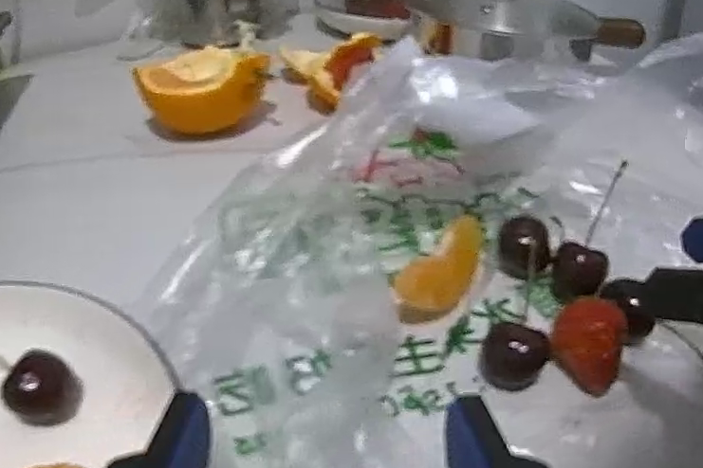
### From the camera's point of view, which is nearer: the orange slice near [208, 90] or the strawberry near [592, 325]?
That's the strawberry.

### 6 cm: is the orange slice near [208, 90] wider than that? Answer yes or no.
Yes

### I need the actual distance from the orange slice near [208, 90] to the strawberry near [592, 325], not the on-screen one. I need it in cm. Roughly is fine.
~26 cm

